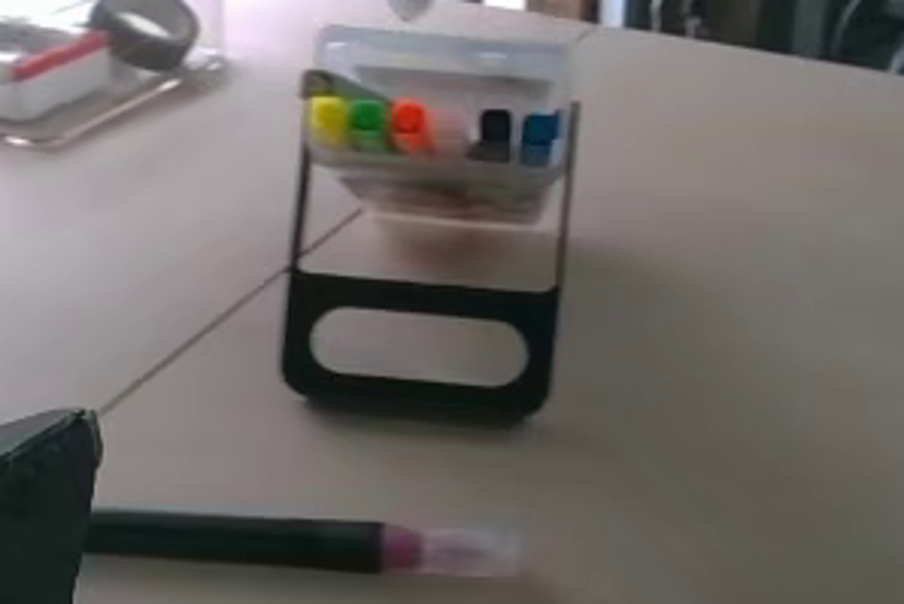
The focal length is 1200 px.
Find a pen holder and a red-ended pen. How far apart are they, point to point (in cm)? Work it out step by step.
Pen holder: at (514, 207), depth: about 34.1 cm
Red-ended pen: at (344, 547), depth: about 28.4 cm
Gap in the image plane: about 10.0 cm
Depth gap = 34.1 - 28.4 = 5.7 cm
Total distance = sqrt(gap in the image plane^2 + depth gap^2) = sqrt(10.0^2 + 5.7^2) = 11.5 cm
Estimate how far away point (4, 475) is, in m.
0.081
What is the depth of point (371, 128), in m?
0.310
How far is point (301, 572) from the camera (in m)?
0.285
